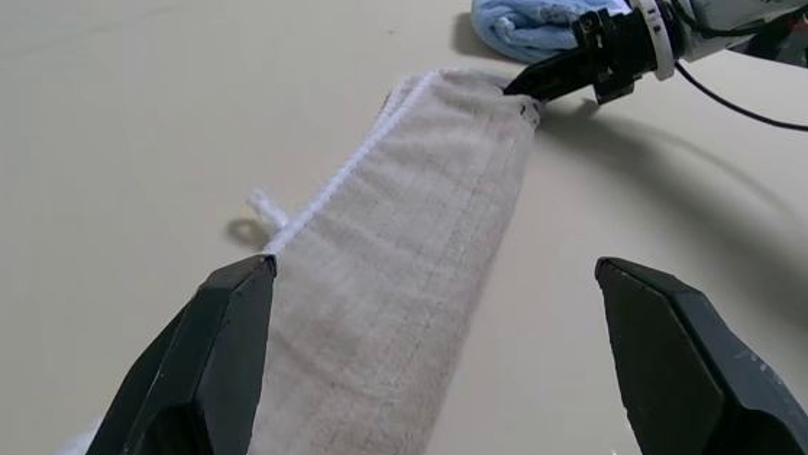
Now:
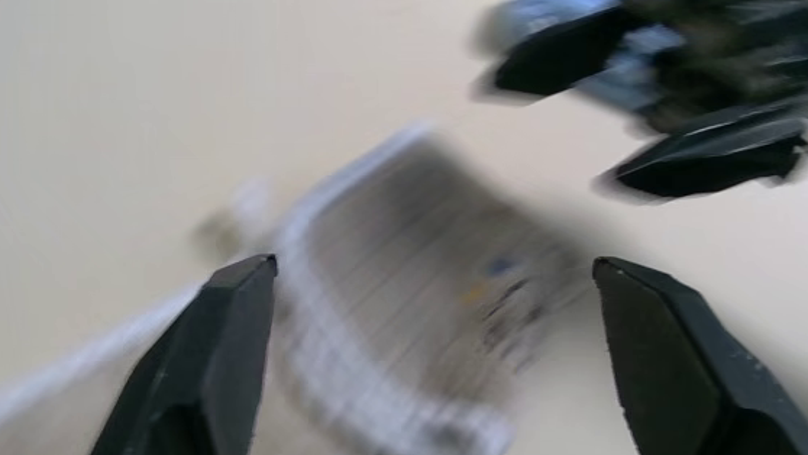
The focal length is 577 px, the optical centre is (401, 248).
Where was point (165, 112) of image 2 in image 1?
[256, 128]
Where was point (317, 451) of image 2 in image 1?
[453, 313]
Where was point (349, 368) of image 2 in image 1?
[455, 264]
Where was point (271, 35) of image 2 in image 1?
[307, 62]
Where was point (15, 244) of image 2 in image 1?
[197, 228]
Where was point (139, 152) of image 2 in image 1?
[251, 158]
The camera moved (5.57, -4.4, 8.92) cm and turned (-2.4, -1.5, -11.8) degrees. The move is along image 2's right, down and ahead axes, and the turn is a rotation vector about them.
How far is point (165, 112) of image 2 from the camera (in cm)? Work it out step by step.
Same point in image 1: (256, 128)
Lens distortion: small
Corrected for the turn = (256, 128) rotated by (2.4, 1.5, 11.8) degrees = (301, 78)
Disparity in x = 301 - 165 = 136 px
Pixels from centre = 301 - 401 = -100 px
Depth = (focal length * move right - pixels from centre * move ahead) / disparity = (577 * 5.57 - (-100) * 8.92) / 136 = (3213.89 - (-892)) / 136 = 4105.89 / 136 = 30.2 cm
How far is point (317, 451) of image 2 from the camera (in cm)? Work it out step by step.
Same point in image 1: (453, 313)
Lens distortion: small
Corrected for the turn = (453, 313) rotated by (2.4, 1.5, 11.8) degrees = (456, 300)
Disparity in y = 300 - 451 = -151 px
Pixels from centre = 300 - 248 = 52 px
Depth = (focal length * move down - pixels from centre * move ahead) / disparity = (577 * (-4.4) - 52 * 8.92) / (-151) = (-2538.8 - 463.84) / (-151) = -3002.64 / (-151) = 19.9 cm
